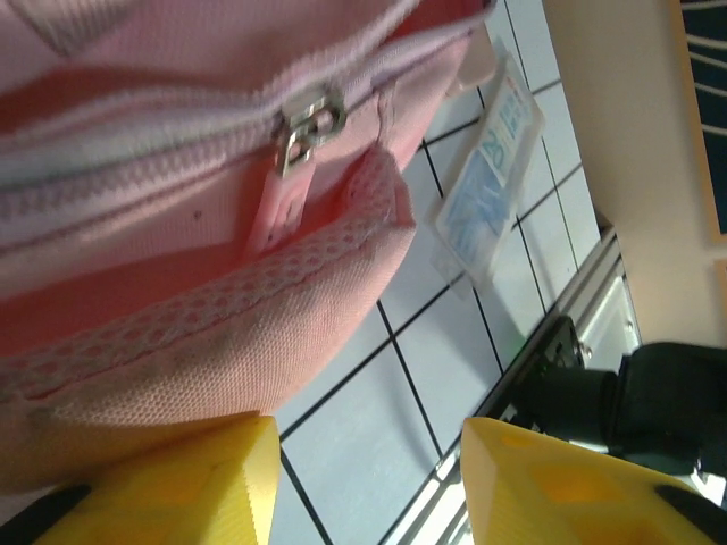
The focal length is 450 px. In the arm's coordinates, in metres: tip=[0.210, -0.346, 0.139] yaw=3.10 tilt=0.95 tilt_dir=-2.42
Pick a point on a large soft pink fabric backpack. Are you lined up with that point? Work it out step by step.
Large soft pink fabric backpack: at (206, 215)
Where the gripper would land if it went straight down: (144, 387)
Gap right in the image ≈ -0.026 m (as if seen from straight overhead; perspective puts the point's pixel right of the landing spot)
Gap up in the image ≈ 0.047 m
Image right, in the arm's axes = (cos(yaw), sin(yaw)) = (cos(3.10), sin(3.10)) = (-0.999, 0.042)
Image up, in the arm's axes = (-sin(yaw), cos(yaw)) = (-0.042, -0.999)
Move = gap right * image right + gap up * image up = -0.026 * (-0.999, 0.042) + 0.047 * (-0.042, -0.999) = (0.024, -0.048) m
Goal = tip + move = (0.210, -0.346) + (0.024, -0.048) = (0.234, -0.394) m
Distance to move = sqrt(0.024^2 + (-0.048)^2) = 0.054 m
Lined up (within 0.02 m)? 0.054 >= 0.02, so no
